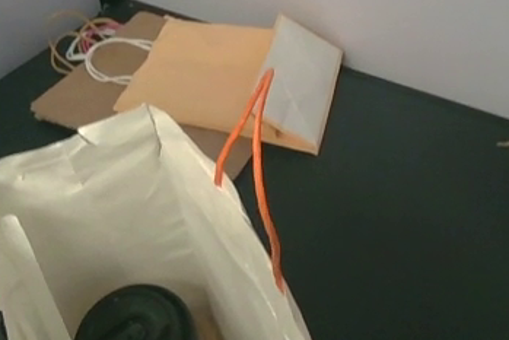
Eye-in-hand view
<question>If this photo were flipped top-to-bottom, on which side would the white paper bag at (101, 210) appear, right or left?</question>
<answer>left</answer>
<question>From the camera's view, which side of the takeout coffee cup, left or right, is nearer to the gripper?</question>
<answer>right</answer>
